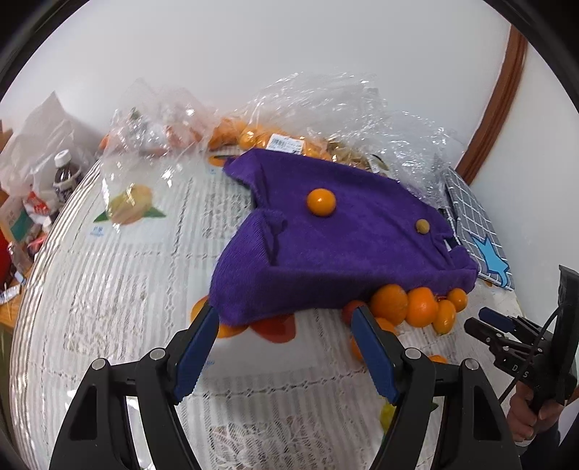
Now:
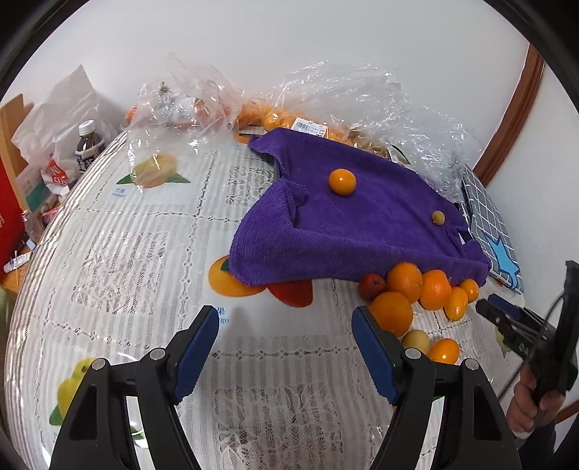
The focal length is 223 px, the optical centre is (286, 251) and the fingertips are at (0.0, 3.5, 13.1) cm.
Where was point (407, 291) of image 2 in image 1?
[391, 315]
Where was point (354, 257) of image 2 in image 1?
[336, 285]
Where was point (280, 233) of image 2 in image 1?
[258, 271]
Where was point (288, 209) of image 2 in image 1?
[264, 244]
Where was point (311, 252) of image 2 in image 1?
[291, 286]
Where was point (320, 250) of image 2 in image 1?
[300, 282]
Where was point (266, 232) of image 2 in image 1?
[244, 271]
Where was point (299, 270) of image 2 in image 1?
[280, 305]
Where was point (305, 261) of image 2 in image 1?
[285, 295]
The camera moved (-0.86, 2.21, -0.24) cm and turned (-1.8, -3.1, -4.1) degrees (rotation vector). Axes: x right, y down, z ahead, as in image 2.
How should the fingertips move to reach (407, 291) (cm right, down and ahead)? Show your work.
Same point in image 1: (391, 315)
Lens distortion: too large to triangulate
Estimated depth ≈ 17.4 cm
Right of the camera ≈ 10.7 cm
Down from the camera ≈ 3.5 cm
From the fingertips = (right, down, depth) - fingertips = (10.7, 3.5, 17.4) - (0.0, 3.5, 13.1) = (10.7, 0.0, 4.3) cm
Is that point where the fingertips would close? no
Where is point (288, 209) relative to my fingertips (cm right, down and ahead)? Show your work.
Same point in image 1: (264, 244)
Lens distortion: small
Corrected for the turn = (264, 244) rotated by (1.8, 3.1, 4.1) degrees = (277, 236)
Disparity in y = 236 - 209 = 27 px
Pixels from centre = 236 - 251 = -15 px
Depth = (focal length × move down - pixels from centre × move ahead) / disparity = (223 × 2.21 - (-15) × (-0.24)) / 27 = (492.83 - 3.6) / 27 = 489.23 / 27 = 18.1 cm
Right of the camera = (x - centre x) × depth / focal length = (288 - 286) × 18.1 / 223 = 0.2 cm
Down from the camera = (y - centre y) × depth / focal length = (209 - 251) × 18.1 / 223 = -3.4 cm
From the fingertips = (right, down, depth) - fingertips = (0.2, -3.4, 18.1) - (0.0, 3.5, 13.1) = (0.2, -6.9, 5.0) cm
Is that point where the fingertips would close? no
